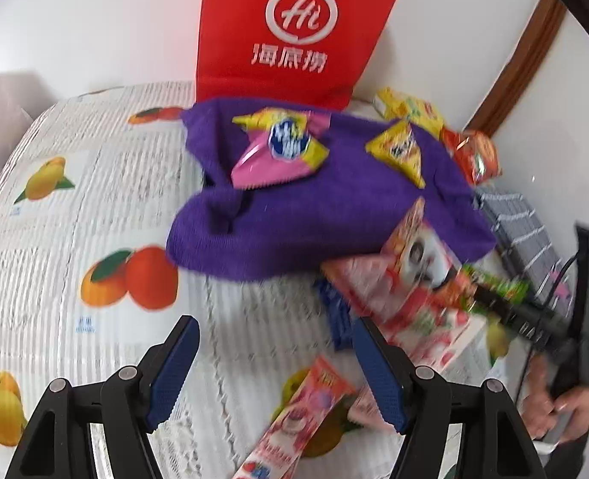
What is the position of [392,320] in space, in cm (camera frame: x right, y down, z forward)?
(6.4, 5.1, 15.6)

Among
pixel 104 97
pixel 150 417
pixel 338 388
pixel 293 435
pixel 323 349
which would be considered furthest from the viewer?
pixel 104 97

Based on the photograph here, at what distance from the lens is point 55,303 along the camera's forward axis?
0.133 metres

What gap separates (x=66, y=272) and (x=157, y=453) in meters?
0.152

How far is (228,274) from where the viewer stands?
0.181 metres

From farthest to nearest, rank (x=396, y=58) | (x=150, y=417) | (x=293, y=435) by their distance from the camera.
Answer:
(x=396, y=58)
(x=293, y=435)
(x=150, y=417)

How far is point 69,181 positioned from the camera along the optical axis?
193 millimetres

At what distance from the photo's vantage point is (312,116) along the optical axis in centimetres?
24.9

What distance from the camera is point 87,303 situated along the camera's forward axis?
0.473ft

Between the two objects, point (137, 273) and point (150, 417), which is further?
point (137, 273)

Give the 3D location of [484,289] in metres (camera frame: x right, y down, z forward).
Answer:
(0.185, 0.045, 0.203)

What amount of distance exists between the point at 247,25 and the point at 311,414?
1.186ft

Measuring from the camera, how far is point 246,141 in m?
0.273

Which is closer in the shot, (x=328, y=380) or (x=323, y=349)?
(x=328, y=380)

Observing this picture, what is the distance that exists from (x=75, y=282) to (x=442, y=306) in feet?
0.869

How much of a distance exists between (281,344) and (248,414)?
5.5cm

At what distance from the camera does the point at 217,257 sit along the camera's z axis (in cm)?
16.8

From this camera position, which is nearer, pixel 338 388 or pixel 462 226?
pixel 338 388

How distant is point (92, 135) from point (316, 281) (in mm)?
317

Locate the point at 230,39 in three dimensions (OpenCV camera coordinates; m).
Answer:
(-0.069, -0.234, 0.234)

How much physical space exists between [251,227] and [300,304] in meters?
0.075

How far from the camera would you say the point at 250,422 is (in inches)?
5.30

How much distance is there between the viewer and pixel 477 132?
0.421 metres
